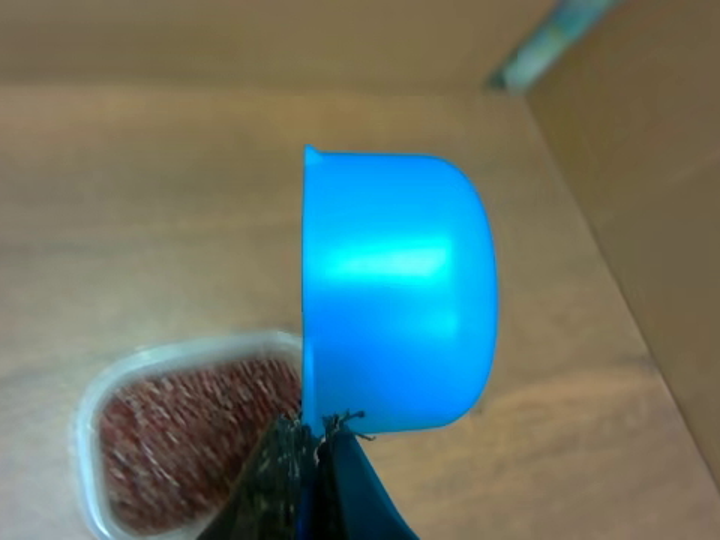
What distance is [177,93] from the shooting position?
460mm

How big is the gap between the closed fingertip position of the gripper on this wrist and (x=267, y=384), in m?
0.261

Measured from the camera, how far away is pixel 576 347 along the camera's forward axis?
1.750 ft

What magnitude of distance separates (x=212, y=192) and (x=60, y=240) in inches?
5.16

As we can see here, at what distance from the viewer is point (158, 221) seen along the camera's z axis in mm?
402

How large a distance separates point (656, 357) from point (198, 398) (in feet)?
1.679

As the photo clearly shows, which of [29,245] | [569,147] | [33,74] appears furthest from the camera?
[569,147]

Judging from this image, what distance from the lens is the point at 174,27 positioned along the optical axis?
40.6 centimetres

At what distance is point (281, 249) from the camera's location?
43.9 cm

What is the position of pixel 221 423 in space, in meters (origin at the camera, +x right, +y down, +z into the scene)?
(-0.093, 0.103, 0.320)

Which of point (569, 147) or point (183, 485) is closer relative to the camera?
point (183, 485)

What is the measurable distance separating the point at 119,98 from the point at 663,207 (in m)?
0.566

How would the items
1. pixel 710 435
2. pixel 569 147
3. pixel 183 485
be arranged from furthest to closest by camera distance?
pixel 569 147 → pixel 710 435 → pixel 183 485

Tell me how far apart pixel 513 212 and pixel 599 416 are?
0.234 meters

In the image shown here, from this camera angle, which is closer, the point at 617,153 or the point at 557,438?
the point at 557,438

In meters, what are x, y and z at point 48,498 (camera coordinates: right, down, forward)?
(-0.203, 0.150, 0.301)

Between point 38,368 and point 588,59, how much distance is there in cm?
64.7

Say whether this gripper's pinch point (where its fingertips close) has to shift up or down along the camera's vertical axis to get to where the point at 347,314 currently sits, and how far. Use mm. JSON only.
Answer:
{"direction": "up", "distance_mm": 25}

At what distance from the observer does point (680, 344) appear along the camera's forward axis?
1.810ft

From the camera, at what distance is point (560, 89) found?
63.1 centimetres

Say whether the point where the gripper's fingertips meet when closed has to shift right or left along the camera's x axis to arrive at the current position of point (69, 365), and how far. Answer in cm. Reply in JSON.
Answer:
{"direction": "left", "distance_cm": 20.2}

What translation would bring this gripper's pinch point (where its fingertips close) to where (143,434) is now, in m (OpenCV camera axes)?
(-0.130, 0.070, 0.203)

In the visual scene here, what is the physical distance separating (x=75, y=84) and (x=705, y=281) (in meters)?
0.641

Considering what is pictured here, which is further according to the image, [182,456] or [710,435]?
[710,435]

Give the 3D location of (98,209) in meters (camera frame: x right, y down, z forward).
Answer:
(-0.217, -0.050, 0.385)

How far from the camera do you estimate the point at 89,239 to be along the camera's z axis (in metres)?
0.374

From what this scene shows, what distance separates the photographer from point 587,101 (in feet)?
1.978
